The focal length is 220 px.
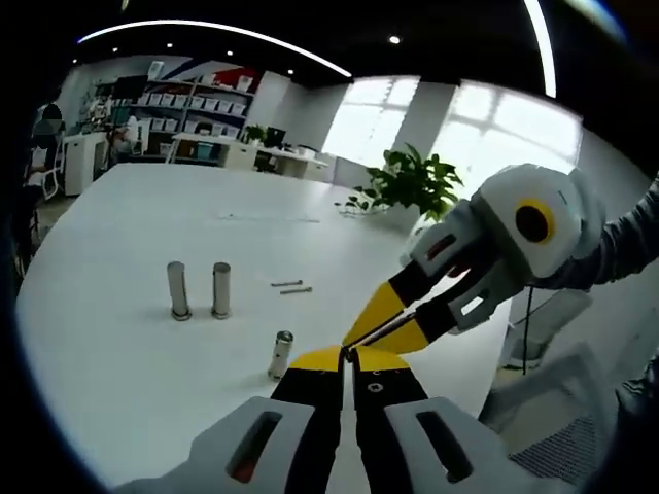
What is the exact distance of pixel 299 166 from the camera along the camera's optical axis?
3212 millimetres

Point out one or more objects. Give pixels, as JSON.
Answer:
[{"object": "thin cotter pin", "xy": [380, 329]}]

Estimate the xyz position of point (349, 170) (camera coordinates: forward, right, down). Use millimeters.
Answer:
(1451, 47, -575)

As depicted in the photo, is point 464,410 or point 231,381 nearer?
point 231,381

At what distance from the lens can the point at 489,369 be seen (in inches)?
10.58

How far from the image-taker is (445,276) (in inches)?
23.18

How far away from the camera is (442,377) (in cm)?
23.9

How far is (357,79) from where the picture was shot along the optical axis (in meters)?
3.452

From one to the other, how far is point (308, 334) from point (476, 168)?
271.0 centimetres

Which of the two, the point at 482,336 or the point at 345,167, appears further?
the point at 345,167

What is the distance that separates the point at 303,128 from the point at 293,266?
533.1 centimetres

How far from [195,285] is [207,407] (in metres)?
0.165

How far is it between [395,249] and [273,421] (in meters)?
0.630

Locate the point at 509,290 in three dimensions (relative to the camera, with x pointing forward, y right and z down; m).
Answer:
(0.119, 0.117, 0.027)

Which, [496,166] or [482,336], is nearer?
[482,336]

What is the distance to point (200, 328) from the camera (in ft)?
0.616

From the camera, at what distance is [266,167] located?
11.533 ft

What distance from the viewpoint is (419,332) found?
121mm
